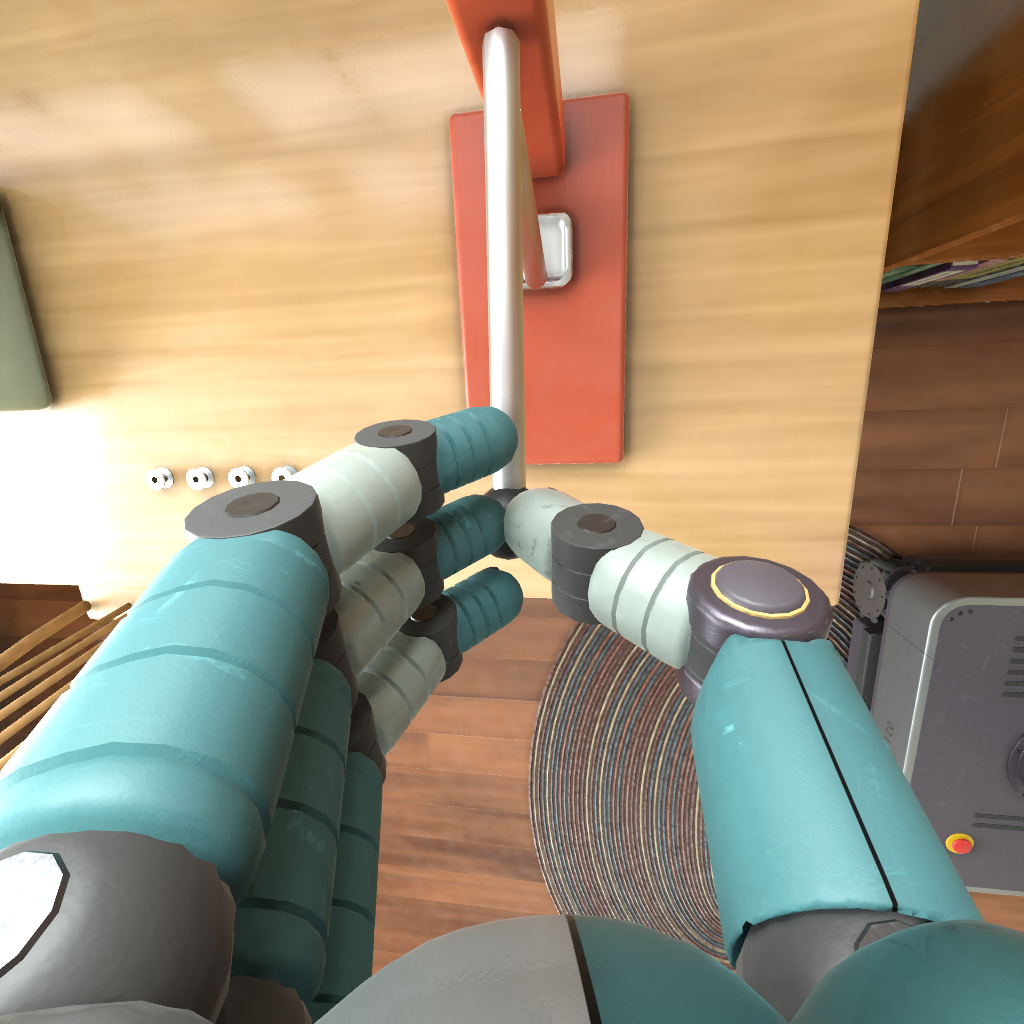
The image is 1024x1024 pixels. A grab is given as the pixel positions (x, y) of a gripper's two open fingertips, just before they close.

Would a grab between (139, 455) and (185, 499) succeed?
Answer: Yes

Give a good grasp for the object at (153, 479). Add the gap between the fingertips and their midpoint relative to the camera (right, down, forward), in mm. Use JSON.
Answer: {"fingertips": [[155, 457], [170, 497]], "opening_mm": 41, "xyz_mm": [-345, -34, 486]}

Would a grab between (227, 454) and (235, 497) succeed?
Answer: No

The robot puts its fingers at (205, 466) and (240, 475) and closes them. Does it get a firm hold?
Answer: No

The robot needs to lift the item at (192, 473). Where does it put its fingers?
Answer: [[199, 457], [206, 496]]

